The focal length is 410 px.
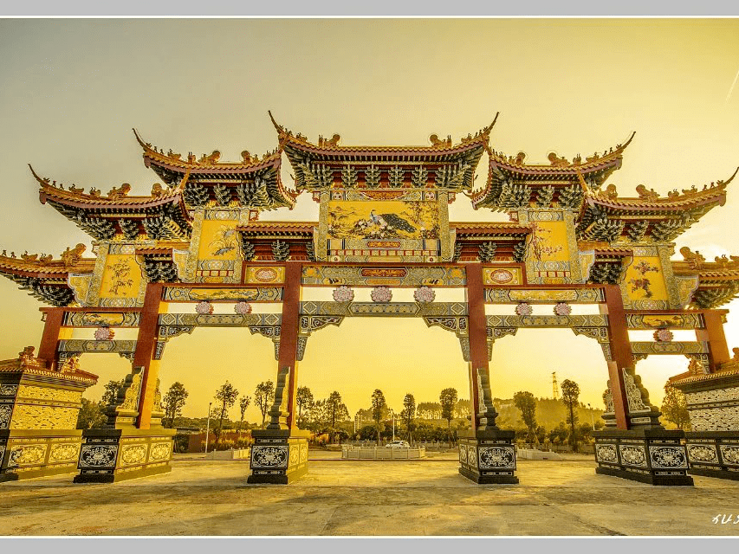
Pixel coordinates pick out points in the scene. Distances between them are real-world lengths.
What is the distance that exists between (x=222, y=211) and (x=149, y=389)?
5.65 meters

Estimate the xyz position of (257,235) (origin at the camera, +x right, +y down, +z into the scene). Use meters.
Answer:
(-3.32, -1.24, 12.42)

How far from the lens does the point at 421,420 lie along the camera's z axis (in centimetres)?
7007

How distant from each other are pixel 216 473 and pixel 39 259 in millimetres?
8734

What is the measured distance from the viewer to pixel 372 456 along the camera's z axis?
67.9 ft

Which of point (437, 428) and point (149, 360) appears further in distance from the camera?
point (437, 428)

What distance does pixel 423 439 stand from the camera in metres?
46.1

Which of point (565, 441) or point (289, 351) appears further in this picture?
point (565, 441)

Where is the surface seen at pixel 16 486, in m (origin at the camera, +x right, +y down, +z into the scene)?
(-7.81, 4.64, 9.43)

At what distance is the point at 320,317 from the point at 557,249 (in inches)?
298

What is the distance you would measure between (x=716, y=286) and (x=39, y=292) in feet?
70.3

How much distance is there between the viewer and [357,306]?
11917 mm

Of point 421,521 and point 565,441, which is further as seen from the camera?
point 565,441

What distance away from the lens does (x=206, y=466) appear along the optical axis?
15.1 meters

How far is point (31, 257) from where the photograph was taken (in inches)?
523

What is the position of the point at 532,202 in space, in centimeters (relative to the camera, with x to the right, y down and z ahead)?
(530, -241, 1321)

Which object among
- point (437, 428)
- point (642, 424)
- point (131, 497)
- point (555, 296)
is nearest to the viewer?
point (131, 497)

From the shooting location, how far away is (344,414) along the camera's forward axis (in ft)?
214

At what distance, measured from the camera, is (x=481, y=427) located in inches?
403

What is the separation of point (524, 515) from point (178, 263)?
1096 cm

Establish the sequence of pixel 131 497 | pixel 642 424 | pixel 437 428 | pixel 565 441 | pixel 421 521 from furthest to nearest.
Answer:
pixel 437 428 > pixel 565 441 > pixel 642 424 > pixel 131 497 > pixel 421 521

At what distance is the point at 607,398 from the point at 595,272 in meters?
3.78

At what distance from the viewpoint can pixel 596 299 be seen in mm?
12053
